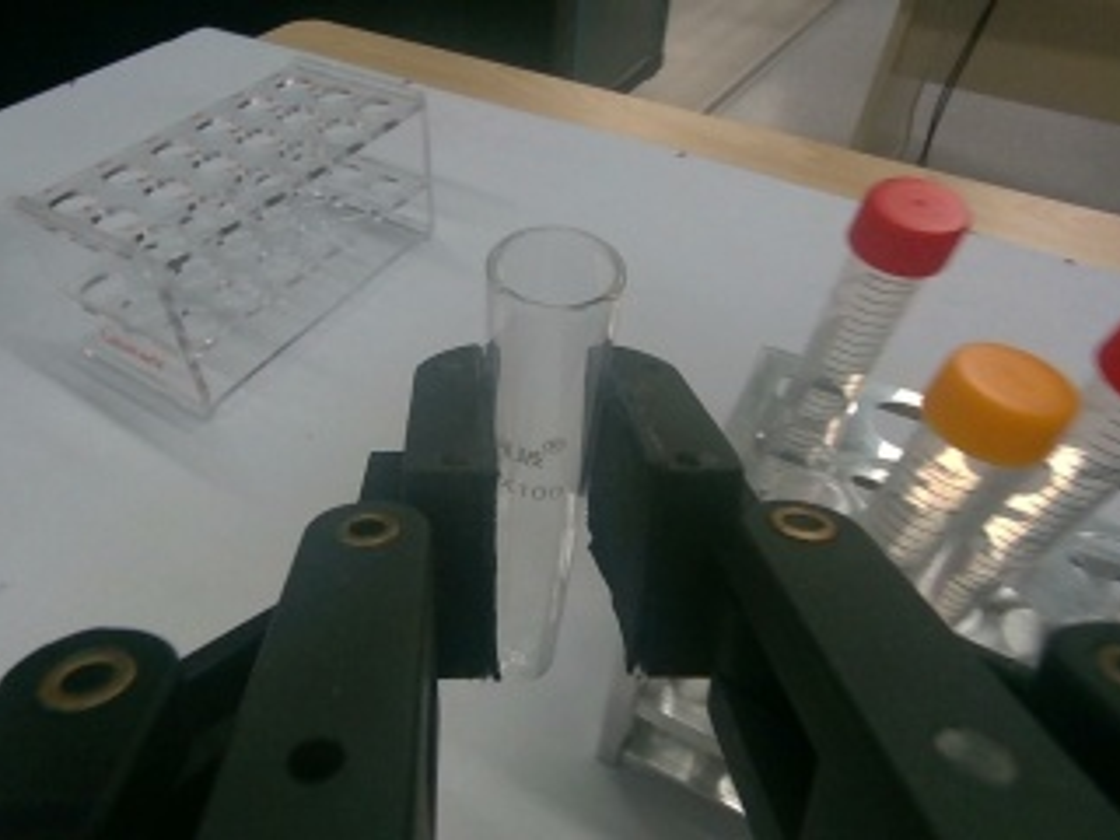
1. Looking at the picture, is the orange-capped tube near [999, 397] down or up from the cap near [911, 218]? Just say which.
down
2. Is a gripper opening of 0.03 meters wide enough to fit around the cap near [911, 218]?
Yes
